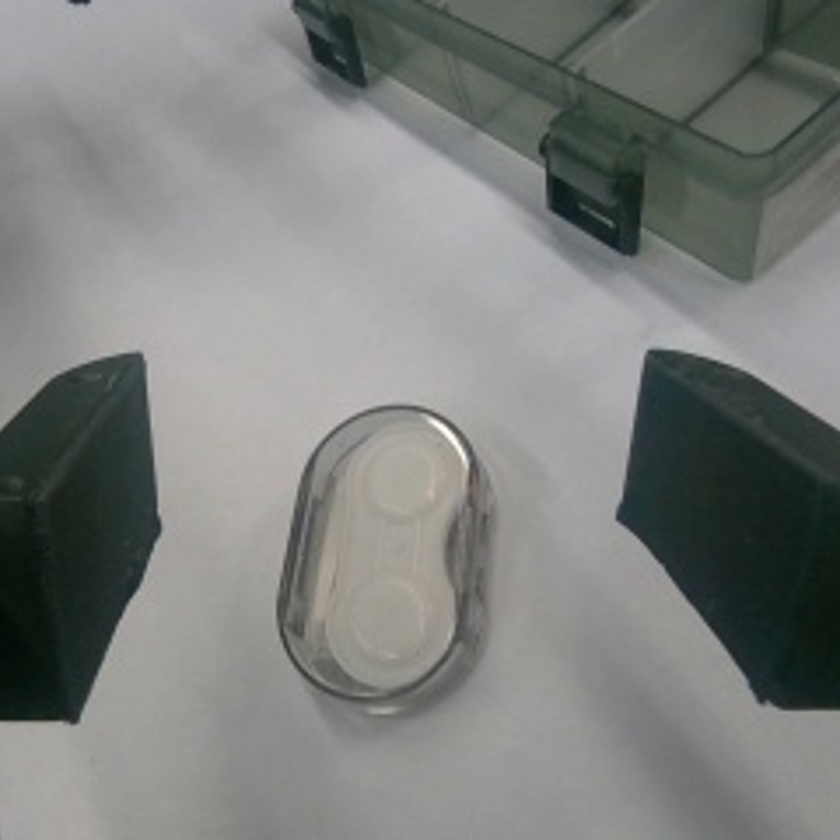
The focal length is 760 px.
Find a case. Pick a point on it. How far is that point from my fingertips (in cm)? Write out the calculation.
Where the fingertips would meet: at (398, 464), depth: about 11.2 cm
Case: at (386, 558), depth: about 15.3 cm
Ahead = object depth - fingertip depth = 15.3 - 11.2 = 4.1 cm
Right of the fingertips: about 0.1 cm
Down from the fingertips: about 2.1 cm
Distance = sqrt(ahead^2 + right^2 + down^2) = sqrt(4.1^2 + 0.1^2 + 2.1^2) = 4.6 cm
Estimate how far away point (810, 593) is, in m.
0.067
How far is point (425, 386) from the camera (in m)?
0.190
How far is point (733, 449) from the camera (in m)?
0.075
